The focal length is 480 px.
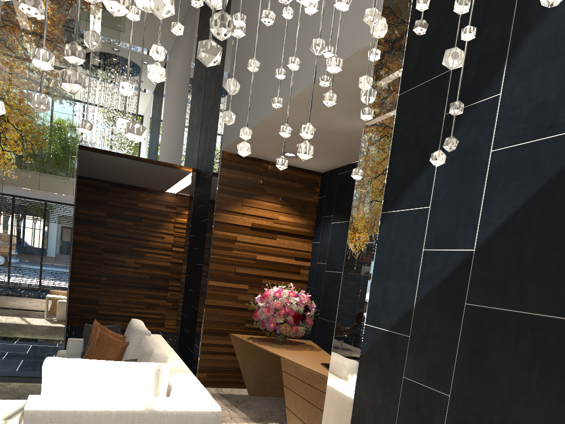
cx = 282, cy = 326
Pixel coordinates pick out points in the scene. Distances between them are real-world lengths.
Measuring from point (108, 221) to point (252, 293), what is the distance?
464 cm

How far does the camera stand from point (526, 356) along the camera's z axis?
60.1 inches

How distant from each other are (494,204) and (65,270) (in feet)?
19.2

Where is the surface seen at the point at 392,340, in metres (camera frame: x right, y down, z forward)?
(0.50, 0.06, 2.19)

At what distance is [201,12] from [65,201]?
3.14 metres

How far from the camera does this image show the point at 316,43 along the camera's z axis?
1.07 meters

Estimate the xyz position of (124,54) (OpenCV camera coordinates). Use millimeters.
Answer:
(-2038, -3509, 6154)

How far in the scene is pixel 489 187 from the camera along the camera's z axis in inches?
67.7

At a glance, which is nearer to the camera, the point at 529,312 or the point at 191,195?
the point at 529,312

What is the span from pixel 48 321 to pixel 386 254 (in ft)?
17.7

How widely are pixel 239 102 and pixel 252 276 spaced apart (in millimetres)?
1928

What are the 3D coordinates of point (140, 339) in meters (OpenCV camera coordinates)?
(-1.25, 0.12, 4.18)

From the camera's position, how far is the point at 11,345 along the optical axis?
617 cm

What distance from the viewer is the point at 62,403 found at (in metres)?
2.49

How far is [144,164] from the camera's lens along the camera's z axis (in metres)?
6.86

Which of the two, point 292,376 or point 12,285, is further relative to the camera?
point 12,285

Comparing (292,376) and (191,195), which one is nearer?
(292,376)

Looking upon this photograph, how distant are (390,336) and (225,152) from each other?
402 centimetres

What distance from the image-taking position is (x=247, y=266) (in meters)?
5.77

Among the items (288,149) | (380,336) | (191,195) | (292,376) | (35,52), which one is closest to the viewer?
(35,52)

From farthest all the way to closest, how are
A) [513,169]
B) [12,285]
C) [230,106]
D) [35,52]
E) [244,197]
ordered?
[12,285] → [244,197] → [513,169] → [230,106] → [35,52]

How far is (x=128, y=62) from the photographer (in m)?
1.21

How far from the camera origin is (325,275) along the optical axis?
5.64m
